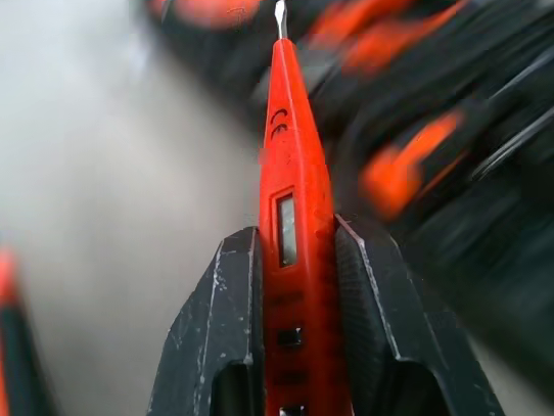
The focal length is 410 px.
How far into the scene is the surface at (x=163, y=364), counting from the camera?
5.7 centimeters.
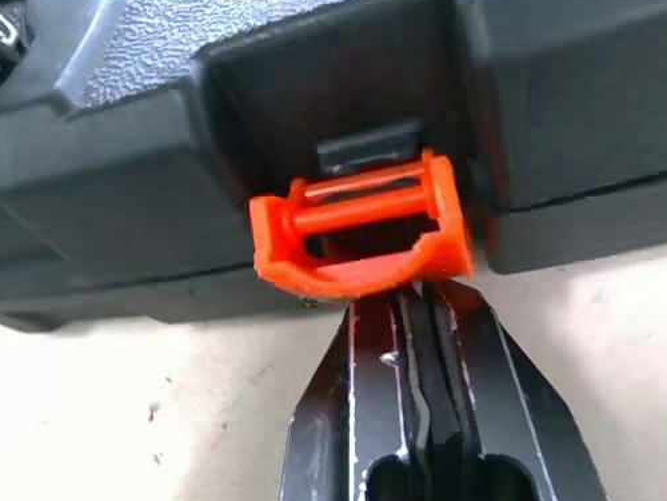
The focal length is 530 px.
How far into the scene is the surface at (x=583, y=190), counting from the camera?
7.5 centimeters.
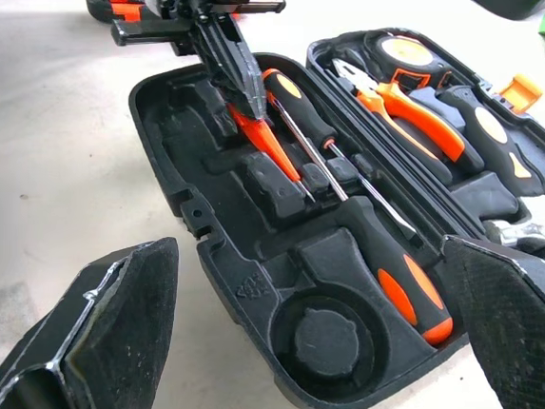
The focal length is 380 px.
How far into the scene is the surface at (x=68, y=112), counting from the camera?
26.6 centimeters.
